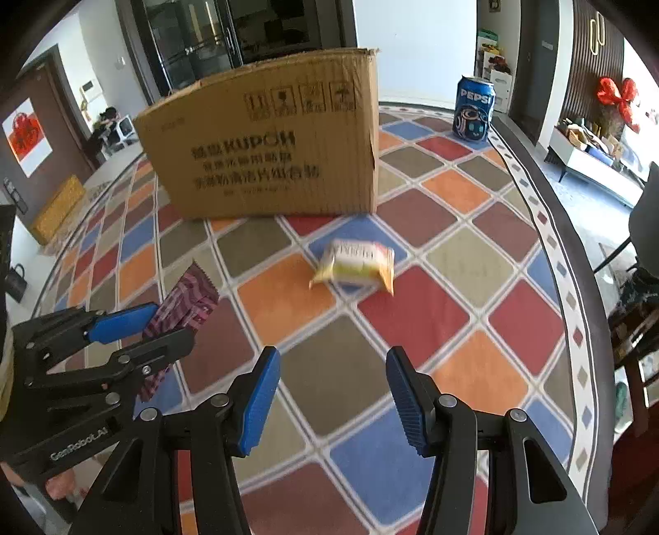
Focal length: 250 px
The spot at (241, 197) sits 234 mm from the camera.
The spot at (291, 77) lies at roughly 130 mm from the camera.
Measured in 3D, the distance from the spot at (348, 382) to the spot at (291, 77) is 214 mm.
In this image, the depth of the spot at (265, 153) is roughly 188 mm.
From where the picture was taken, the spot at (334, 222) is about 245 mm away.
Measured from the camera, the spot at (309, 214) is 255 mm away.
